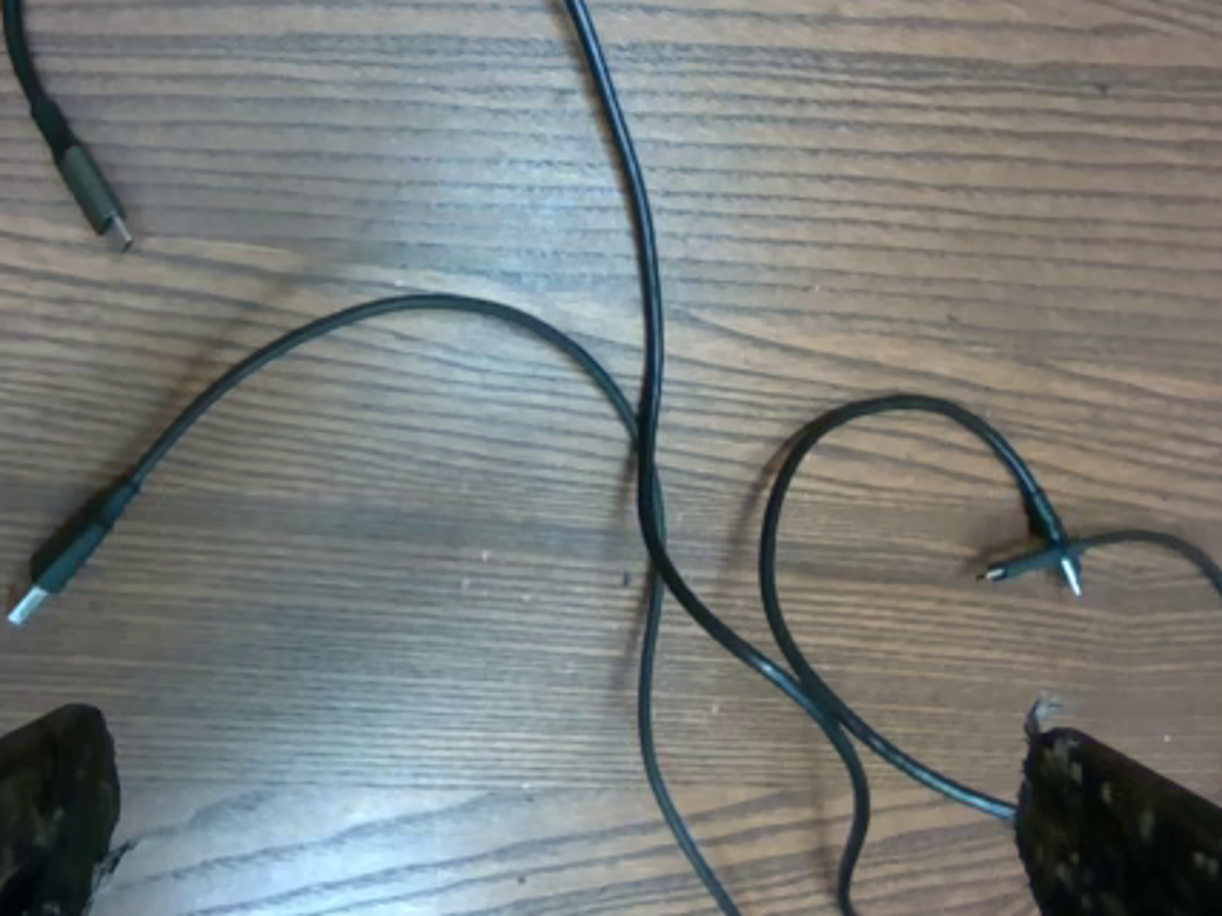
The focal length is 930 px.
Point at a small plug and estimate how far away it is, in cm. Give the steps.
Location: (72, 545)
Opposite edges: (9, 614), (132, 478)
Apparent size = sqrt((132 - 9)**2 + (614 - 478)**2) = 183 px
Actual size ~ 4.8 cm
Distance from the camera = focal length * actual size / apparent size = 930 * 4.8 / 183 = 24.4 cm
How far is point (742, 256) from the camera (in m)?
0.300
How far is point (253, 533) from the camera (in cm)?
27.6
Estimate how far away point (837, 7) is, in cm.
29.6
